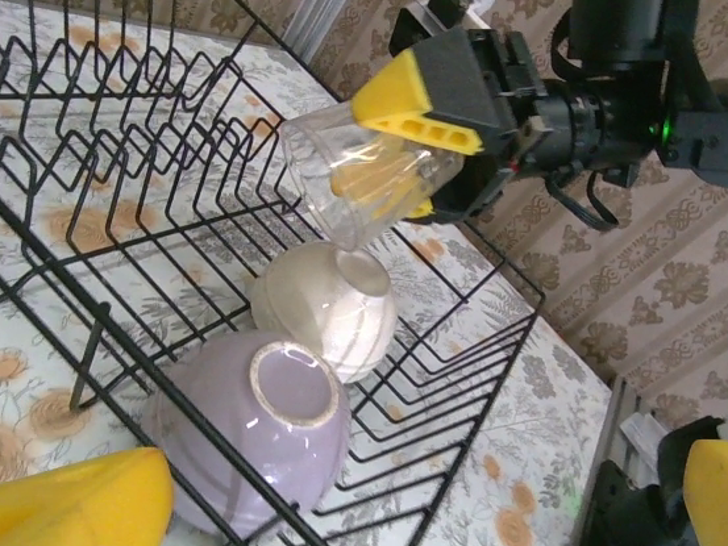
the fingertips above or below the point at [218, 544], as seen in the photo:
Above
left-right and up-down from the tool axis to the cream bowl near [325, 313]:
Left 6.2 centimeters; down 9.7 centimeters
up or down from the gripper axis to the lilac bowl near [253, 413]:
Down
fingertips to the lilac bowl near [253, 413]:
17.2 centimeters
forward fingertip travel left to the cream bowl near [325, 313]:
23.0 centimeters
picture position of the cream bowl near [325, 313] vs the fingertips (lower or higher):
Higher
